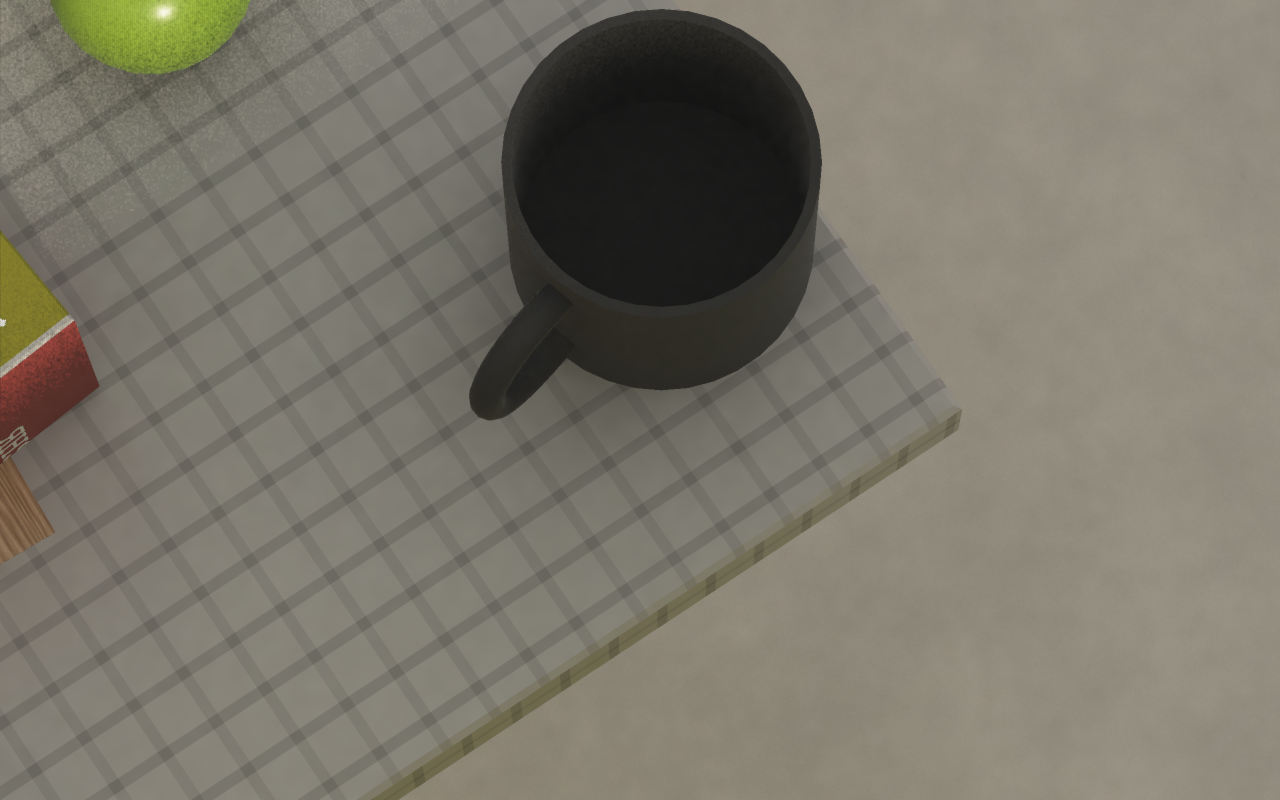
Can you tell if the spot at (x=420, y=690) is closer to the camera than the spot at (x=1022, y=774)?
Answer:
yes
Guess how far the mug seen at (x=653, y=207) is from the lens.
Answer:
1.72 meters
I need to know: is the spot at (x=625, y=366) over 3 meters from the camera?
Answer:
no
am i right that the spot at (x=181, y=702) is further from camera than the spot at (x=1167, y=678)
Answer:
no
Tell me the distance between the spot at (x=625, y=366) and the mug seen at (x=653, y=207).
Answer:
0.06 meters
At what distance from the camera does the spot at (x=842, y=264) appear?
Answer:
1.72 meters
